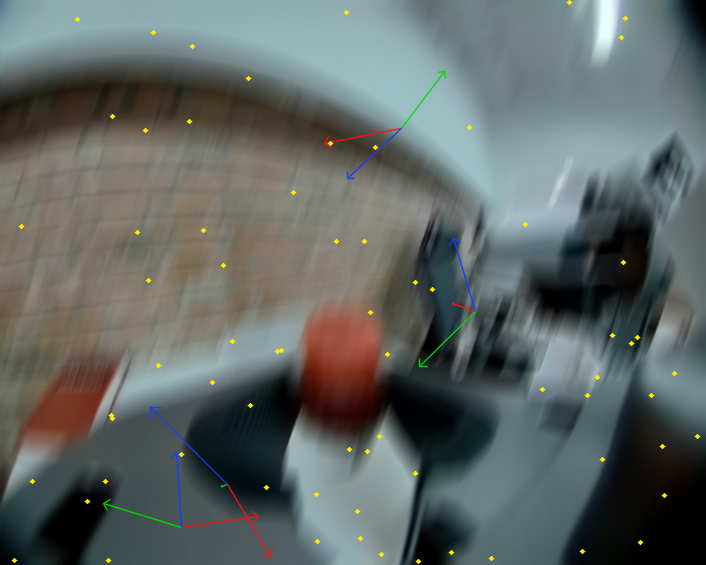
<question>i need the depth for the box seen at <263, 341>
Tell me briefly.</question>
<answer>Estimated at 32.7 centimetres.</answer>
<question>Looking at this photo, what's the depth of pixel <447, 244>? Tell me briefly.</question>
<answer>Close to 81.6 centimetres.</answer>
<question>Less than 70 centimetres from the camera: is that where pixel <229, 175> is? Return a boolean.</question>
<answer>true</answer>
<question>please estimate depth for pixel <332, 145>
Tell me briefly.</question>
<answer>Roughly 51.3 centimetres.</answer>
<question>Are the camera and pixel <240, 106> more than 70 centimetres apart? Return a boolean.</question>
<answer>false</answer>
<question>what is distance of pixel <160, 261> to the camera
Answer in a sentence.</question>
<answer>It's roughly 27.7 centimetres from the lens.</answer>
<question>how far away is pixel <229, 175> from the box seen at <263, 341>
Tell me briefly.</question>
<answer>Approximately 37.4 centimetres.</answer>
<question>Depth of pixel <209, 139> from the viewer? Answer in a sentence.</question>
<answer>That's 28.7 centimetres.</answer>
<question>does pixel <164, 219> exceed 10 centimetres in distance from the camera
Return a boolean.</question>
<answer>true</answer>
